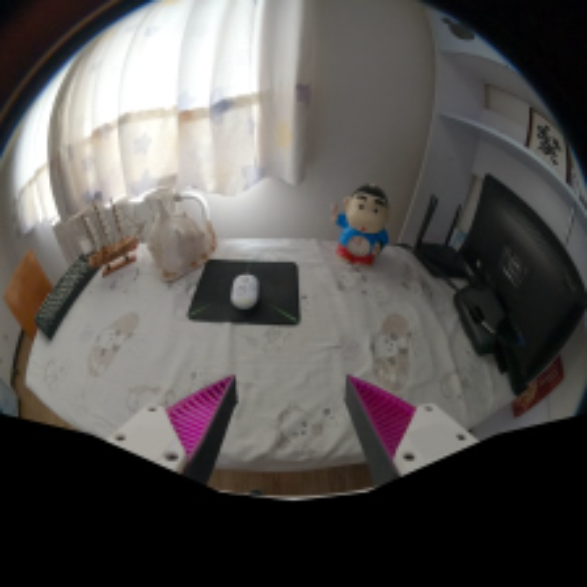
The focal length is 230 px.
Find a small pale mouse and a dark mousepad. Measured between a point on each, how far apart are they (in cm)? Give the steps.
Small pale mouse: pixel (245, 289), depth: about 49.6 cm
Dark mousepad: pixel (279, 305), depth: about 52.0 cm
Difference in the image plane: about 8.2 cm
Depth difference = 52.0 - 49.6 = 2.4 cm
Total distance = sqrt(difference in the image plane^2 + depth difference^2) = sqrt(8.2^2 + 2.4^2) = 8.5 cm
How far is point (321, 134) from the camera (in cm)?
67.2
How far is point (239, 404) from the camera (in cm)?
35.6
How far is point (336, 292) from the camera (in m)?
0.560
